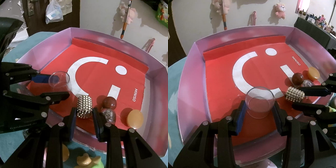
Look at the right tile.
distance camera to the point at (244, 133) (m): 0.102
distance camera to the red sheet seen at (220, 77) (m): 0.158
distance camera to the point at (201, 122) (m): 0.085
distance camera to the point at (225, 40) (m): 0.166
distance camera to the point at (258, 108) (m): 0.101
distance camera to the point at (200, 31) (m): 0.678
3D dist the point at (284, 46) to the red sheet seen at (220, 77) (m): 0.205
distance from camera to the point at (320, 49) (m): 0.148
